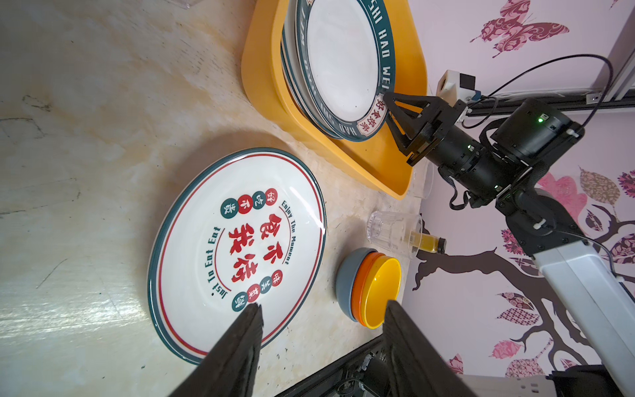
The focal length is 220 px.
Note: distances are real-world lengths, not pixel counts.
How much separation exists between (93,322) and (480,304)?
856 mm

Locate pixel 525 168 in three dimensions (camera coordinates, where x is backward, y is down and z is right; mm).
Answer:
(-284, -25, 262)

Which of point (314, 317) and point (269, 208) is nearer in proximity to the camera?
point (269, 208)

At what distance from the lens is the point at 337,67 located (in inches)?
11.02

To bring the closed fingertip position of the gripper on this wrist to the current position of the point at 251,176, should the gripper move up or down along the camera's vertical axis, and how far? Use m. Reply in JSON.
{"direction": "up", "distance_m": 0.063}

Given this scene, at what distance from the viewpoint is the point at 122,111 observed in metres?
0.149

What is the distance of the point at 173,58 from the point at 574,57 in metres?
0.885

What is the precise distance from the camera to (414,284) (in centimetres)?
78.7

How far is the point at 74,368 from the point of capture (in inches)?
5.73

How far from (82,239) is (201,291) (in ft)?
0.313

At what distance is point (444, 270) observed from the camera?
0.746 meters

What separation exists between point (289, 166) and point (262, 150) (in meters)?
0.042

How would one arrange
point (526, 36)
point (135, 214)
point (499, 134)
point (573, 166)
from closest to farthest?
point (135, 214), point (499, 134), point (526, 36), point (573, 166)

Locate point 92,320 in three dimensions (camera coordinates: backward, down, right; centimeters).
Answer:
(-14.9, 8.3, -15.4)

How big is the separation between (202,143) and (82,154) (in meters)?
0.074

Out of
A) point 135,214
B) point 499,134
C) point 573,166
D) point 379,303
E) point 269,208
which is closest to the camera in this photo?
point 135,214

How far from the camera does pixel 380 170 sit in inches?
17.74

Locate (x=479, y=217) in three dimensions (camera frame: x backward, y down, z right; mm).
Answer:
(-720, 87, 517)

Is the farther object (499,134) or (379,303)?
(379,303)

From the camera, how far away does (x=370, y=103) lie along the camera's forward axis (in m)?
0.332

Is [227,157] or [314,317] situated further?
[314,317]

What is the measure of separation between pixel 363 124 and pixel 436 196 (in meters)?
0.620

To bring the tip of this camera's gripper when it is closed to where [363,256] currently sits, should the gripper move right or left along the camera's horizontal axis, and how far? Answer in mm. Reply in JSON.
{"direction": "right", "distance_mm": 73}

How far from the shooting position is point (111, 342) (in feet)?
0.523

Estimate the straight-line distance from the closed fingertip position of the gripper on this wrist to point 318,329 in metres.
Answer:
0.314

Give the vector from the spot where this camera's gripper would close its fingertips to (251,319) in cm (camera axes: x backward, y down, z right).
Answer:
(1.2, -0.6, -2.5)

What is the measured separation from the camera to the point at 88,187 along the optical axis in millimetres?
141
